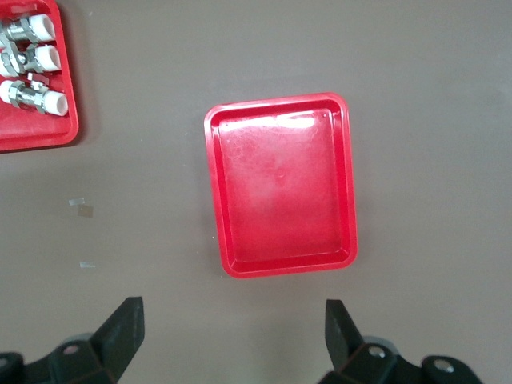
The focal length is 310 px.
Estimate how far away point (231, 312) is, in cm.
64.5
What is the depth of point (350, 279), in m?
0.632
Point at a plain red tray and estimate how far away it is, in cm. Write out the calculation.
Location: (280, 156)
Edges: (274, 99), (293, 272)
Size in the image = sqrt((293 - 274)**2 + (272 - 99)**2) = 174 px
Real size ~ 32.9 cm
Distance = focal length * real size / size in the image = 310 * 32.9 / 174 = 58.6 cm
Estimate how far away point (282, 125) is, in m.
0.590
